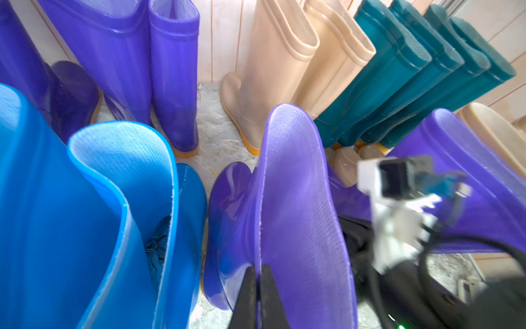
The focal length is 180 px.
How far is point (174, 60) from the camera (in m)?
0.206
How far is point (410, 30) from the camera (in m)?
0.306
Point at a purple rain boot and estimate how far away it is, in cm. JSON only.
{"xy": [59, 88], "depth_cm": 30.9}
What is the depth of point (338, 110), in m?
0.385
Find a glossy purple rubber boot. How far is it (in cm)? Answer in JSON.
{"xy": [174, 15], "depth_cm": 18.4}
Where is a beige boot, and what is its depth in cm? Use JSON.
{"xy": [283, 45], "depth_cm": 22.7}
